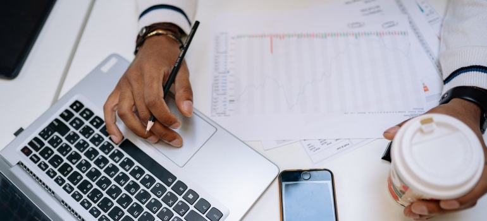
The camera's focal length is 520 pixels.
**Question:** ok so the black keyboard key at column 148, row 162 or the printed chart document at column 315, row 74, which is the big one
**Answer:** the printed chart document

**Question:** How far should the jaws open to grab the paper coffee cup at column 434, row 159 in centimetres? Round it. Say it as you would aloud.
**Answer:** nine centimetres

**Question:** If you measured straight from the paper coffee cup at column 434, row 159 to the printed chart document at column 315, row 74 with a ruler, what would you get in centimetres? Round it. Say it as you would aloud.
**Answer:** twenty-five centimetres

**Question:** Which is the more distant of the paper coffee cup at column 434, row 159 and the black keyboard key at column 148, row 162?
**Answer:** the black keyboard key

